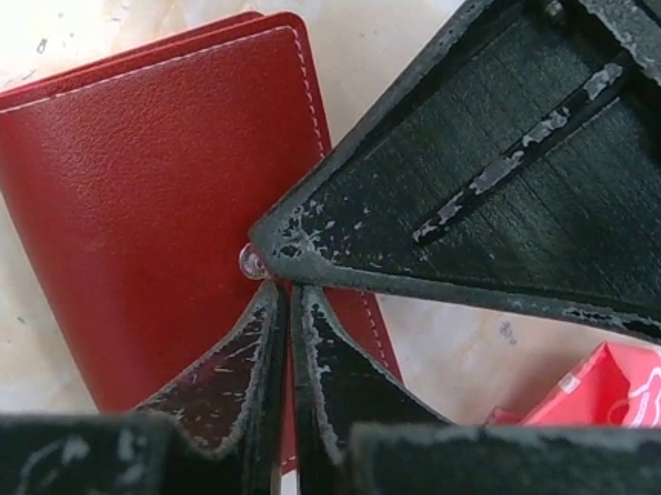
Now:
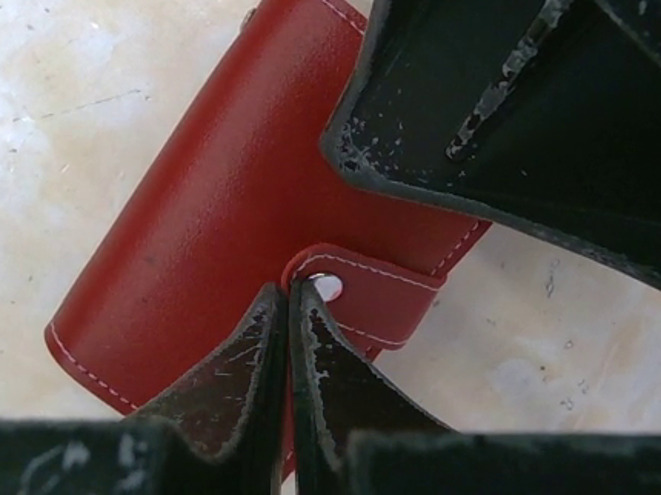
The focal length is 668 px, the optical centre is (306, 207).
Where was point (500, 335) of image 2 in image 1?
hidden
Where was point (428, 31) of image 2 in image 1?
moved
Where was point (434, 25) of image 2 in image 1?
moved
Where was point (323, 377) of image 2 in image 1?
on the gripper
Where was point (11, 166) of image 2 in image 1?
out of view
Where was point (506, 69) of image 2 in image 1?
moved
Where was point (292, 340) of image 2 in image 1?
on the gripper
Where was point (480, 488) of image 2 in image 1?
on the gripper
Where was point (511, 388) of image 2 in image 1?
hidden
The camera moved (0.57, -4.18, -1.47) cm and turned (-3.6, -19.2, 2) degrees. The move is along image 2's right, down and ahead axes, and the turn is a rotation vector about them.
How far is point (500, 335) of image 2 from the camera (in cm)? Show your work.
Same point in image 1: hidden, so can't triangulate
Depth by eye ≈ 19.1 cm
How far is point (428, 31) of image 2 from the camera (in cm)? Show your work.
Same point in image 1: it moved, so can't triangulate
Depth by eye ≈ 10.6 cm
